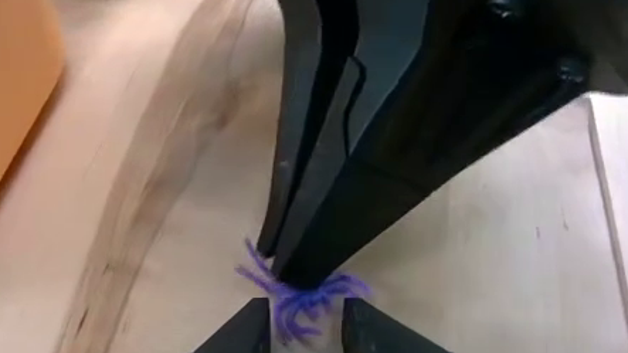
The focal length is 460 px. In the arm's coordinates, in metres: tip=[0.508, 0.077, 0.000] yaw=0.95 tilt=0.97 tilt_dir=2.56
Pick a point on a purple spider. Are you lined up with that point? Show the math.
Purple spider: at (295, 295)
Going straight down, the gripper lands at: (308, 324)
Error right in the image ≈ -0.003 m
Error up in the image ≈ 0.008 m
Image right, in the arm's axes = (cos(yaw), sin(yaw)) = (cos(0.95), sin(0.95)) = (0.582, 0.813)
Image up, in the arm's axes = (-sin(yaw), cos(yaw)) = (-0.813, 0.582)
Move = error right × image right + error up × image up = -0.003 × (0.582, 0.813) + 0.008 × (-0.813, 0.582) = (-0.008, 0.002) m
New position = tip + move = (0.508, 0.077) + (-0.008, 0.002) = (0.500, 0.079) m
Distance to move = √((-0.008)² + 0.002²) = 0.008 m
Lined up (within 0.02 m)? 0.008 < 0.02, so yes
